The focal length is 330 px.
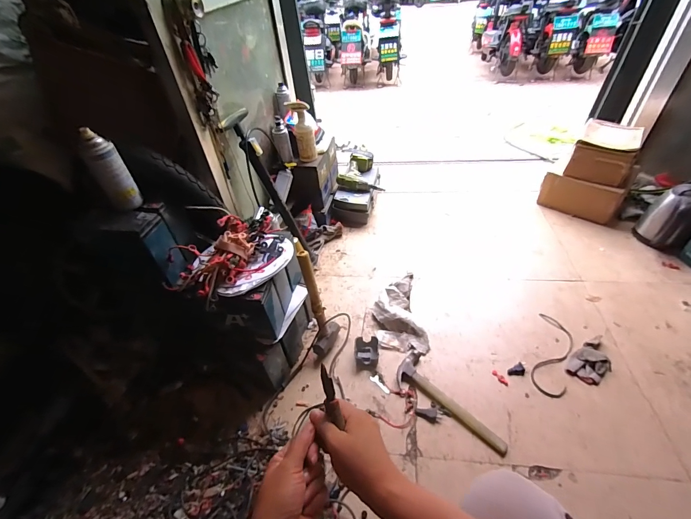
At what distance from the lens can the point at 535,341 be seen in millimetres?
1011

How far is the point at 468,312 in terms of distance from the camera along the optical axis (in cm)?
110.5

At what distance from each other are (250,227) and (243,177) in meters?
0.339

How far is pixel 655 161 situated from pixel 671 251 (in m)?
0.511

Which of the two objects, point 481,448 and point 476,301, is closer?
point 481,448

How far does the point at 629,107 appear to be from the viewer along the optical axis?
4.805 feet

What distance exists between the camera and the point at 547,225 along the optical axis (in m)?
1.408

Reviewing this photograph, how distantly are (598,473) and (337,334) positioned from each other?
28.42 inches

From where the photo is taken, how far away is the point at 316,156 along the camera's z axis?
133.2 cm

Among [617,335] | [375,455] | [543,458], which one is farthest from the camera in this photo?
[617,335]

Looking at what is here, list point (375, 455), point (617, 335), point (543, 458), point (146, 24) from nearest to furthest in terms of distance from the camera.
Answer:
1. point (375, 455)
2. point (146, 24)
3. point (543, 458)
4. point (617, 335)

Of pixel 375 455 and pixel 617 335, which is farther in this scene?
pixel 617 335

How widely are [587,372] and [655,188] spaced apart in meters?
1.023

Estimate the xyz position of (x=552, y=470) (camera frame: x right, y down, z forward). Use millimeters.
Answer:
(492, 501, 785)

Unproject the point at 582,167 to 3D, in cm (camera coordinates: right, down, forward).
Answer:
(93.1, -36.2, 129.9)

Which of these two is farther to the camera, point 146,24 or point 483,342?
point 483,342

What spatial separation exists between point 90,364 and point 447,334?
1069 millimetres

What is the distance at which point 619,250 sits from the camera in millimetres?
1264

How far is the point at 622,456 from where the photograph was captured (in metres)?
0.778

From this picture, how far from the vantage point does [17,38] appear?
0.905 meters

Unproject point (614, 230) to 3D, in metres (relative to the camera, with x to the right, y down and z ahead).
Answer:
(1.105, -0.117, 1.357)

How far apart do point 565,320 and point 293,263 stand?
89.0cm

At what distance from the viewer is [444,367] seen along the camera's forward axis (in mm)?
979
